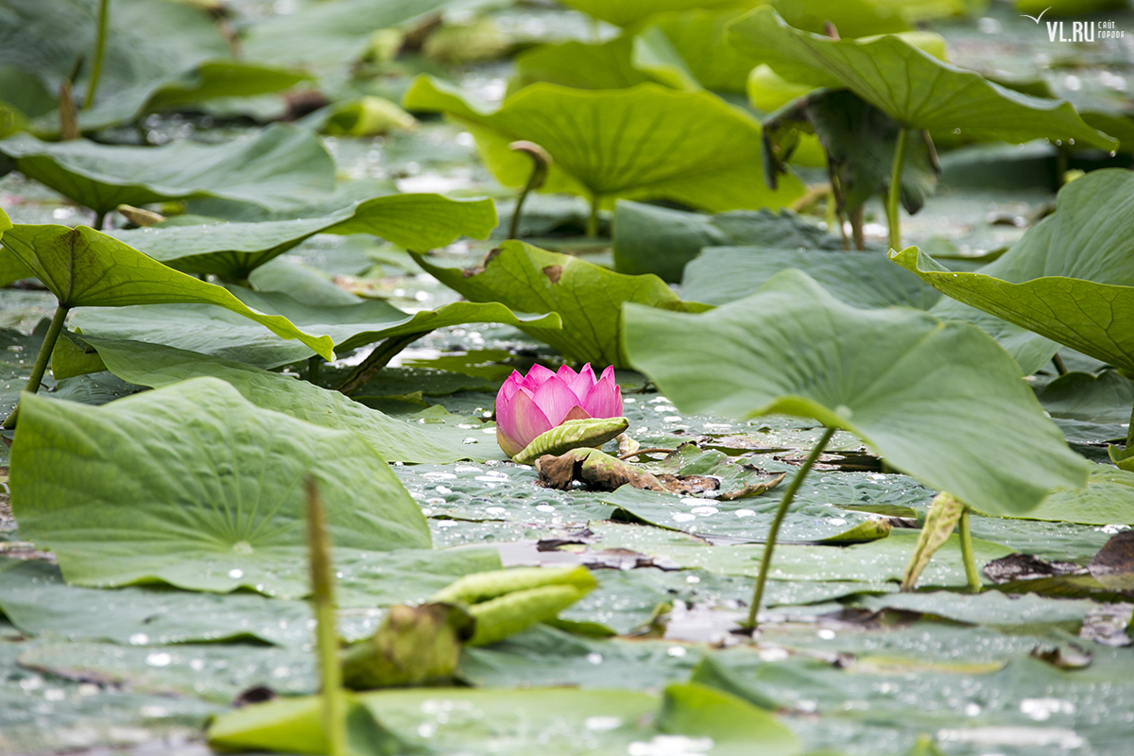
- Find the distance between the pink lotus flower and the camera. Measure in m.
- The pink lotus flower sits about 1.70 m away.
- How far away from the viewer does the lotus stem @ [781, 521] sit? Measure in m.
- Roughly 1.26 m.
- Depth check: which is nearer the camera, the surface at [839, 102] or the surface at [1113, 596]?
- The surface at [1113, 596] is closer to the camera.
- What's the camera depth reading for the surface at [211, 612]? Measure in m.
- It's about 1.28 m away.
